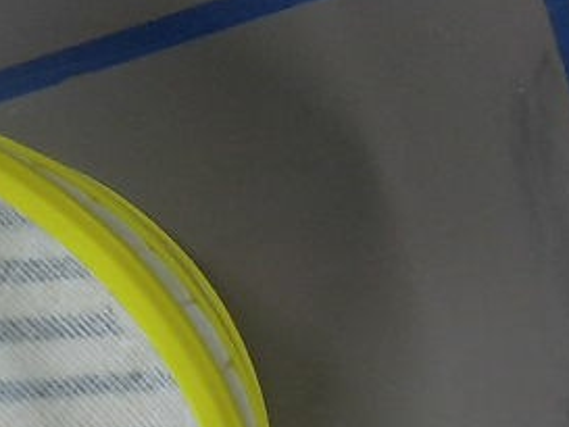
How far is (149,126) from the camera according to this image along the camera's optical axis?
1.024 ft

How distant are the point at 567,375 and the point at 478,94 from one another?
0.312 feet

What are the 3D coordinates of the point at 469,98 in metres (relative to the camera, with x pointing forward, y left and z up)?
(0.312, -0.059, 0.037)

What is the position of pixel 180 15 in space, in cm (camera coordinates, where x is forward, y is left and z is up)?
(31.4, 3.3, 6.3)

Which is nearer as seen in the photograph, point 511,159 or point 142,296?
point 142,296

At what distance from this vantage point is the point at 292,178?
31.1cm

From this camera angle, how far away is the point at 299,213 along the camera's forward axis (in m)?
0.310

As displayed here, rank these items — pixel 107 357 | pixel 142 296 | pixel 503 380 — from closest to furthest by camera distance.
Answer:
pixel 142 296 < pixel 107 357 < pixel 503 380

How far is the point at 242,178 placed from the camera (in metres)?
0.311

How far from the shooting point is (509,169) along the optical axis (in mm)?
311

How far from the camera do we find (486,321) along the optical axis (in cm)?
30.8

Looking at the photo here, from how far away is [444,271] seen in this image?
1.015 feet

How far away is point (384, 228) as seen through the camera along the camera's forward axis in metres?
0.310

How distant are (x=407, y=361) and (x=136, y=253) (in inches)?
5.36

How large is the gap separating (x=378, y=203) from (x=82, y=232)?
5.51 inches

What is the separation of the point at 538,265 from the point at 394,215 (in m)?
0.049

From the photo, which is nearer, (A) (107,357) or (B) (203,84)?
(A) (107,357)

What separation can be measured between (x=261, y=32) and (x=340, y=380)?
0.115 m

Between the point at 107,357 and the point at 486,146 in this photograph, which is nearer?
the point at 107,357

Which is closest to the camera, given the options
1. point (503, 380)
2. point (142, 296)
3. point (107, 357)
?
point (142, 296)

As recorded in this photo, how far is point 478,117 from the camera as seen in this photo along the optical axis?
1.023 feet

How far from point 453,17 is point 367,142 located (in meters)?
0.048

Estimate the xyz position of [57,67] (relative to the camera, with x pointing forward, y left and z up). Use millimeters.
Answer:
(313, 73, 46)
